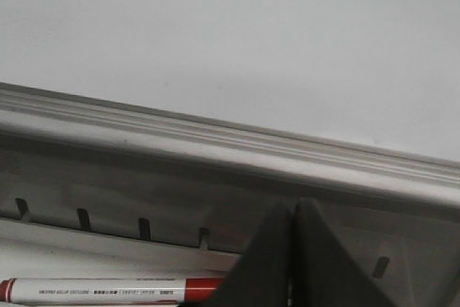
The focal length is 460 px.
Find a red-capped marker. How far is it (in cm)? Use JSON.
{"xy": [106, 290], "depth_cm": 28.6}
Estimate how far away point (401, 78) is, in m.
0.204
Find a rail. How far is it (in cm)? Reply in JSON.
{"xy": [276, 149], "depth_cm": 19.9}
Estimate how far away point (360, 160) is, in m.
0.198
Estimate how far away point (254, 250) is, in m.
0.089
